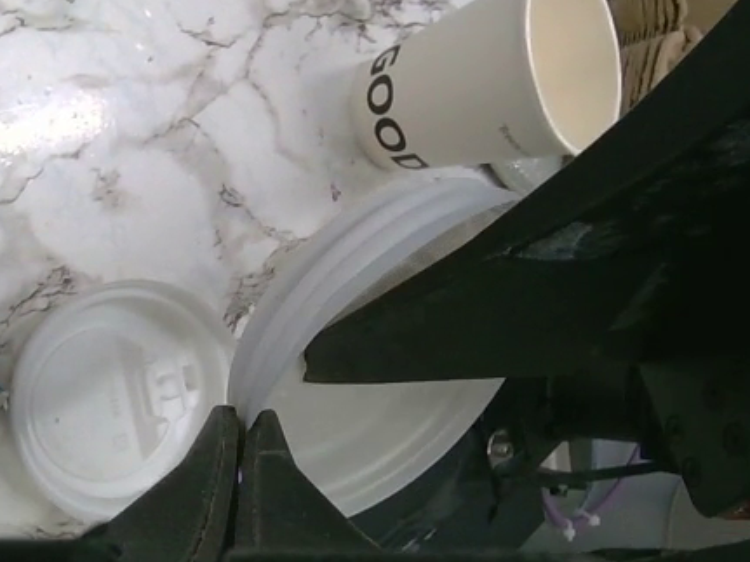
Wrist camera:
What would you say the width of the cup is?
A. 1.9 inches B. 4.6 inches C. 3.0 inches
C
